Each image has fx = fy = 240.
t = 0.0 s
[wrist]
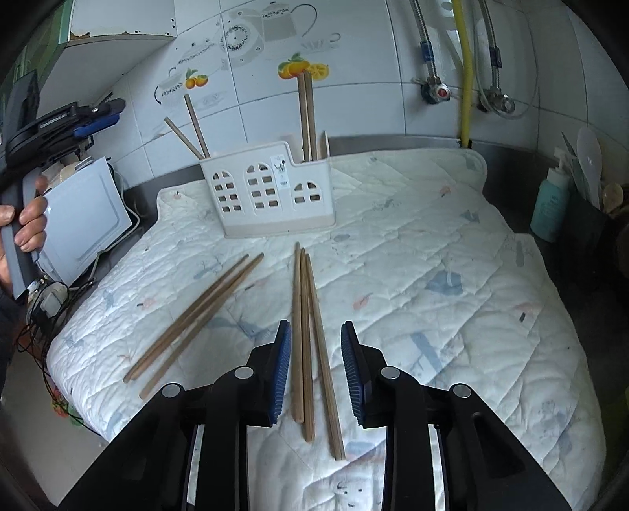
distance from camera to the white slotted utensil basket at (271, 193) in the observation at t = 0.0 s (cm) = 34
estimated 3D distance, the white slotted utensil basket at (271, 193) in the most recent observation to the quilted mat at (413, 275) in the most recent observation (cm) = 22
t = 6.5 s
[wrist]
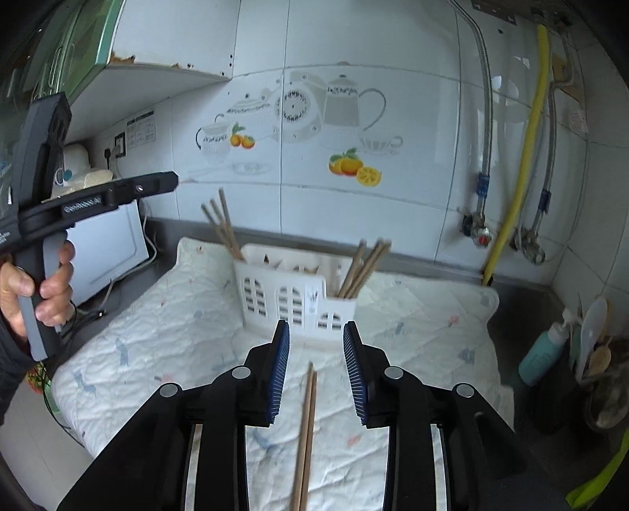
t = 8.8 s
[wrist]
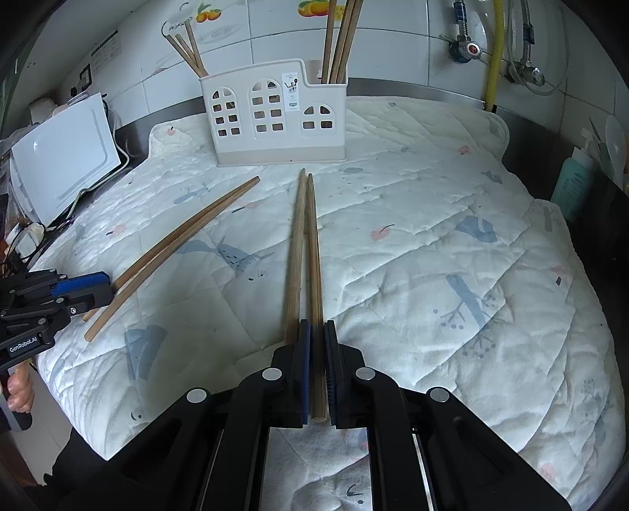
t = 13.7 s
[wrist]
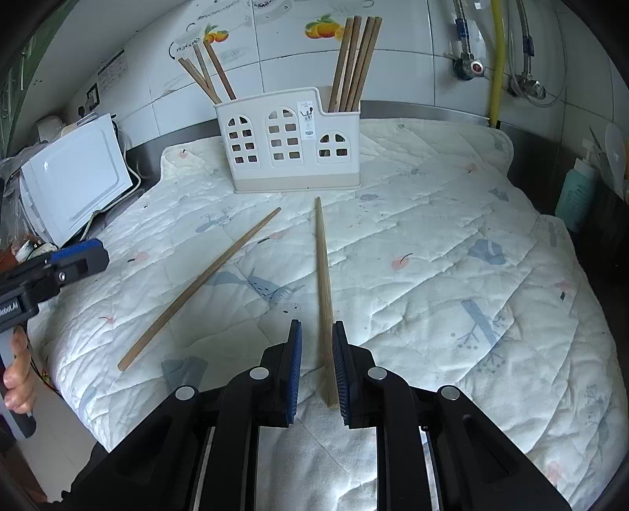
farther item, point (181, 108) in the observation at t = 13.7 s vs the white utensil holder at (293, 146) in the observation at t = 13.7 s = point (181, 108) in the observation at t = 13.7 s
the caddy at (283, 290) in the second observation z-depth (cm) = 35
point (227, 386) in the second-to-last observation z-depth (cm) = 11
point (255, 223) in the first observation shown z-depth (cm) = 37
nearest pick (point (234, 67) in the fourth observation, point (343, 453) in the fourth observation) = point (343, 453) in the fourth observation
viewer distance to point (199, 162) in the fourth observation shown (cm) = 48
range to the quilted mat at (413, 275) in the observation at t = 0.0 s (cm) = 26
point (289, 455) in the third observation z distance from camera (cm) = 8
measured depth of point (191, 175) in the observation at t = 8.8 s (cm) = 31
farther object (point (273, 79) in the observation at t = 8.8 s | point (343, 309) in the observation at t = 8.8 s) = point (273, 79) in the observation at t = 8.8 s
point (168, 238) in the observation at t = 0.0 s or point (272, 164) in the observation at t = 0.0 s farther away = point (168, 238) in the observation at t = 0.0 s
